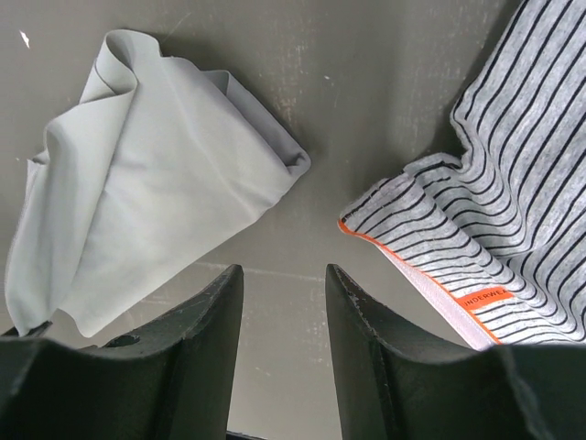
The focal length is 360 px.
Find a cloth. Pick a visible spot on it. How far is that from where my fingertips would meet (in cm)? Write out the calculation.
Where the fingertips would meet: pixel (283, 271), depth ≈ 14.9 cm
Cloth: pixel (168, 160), depth ≈ 17.5 cm
Forward = object depth − fingertip depth = 17.5 − 14.9 = 2.6 cm
Right of the fingertips ≈ -5.7 cm
Down from the fingertips ≈ -5.1 cm
Straight-line distance = √(forward² + right² + down²) = √(2.6² + (-5.7)² + (-5.1)²) = 8.1 cm
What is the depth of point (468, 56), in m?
0.123
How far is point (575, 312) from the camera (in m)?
0.153
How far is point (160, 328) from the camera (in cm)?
8.2
